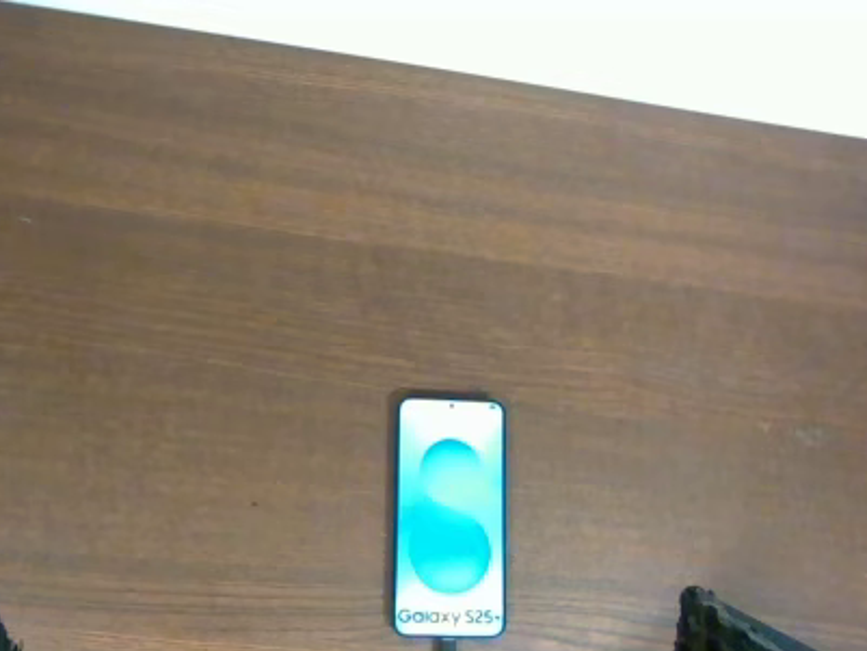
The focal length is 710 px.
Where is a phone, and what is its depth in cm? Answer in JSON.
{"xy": [448, 446], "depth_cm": 48.0}
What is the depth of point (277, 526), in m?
0.466
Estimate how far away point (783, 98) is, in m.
0.541
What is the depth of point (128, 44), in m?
0.512
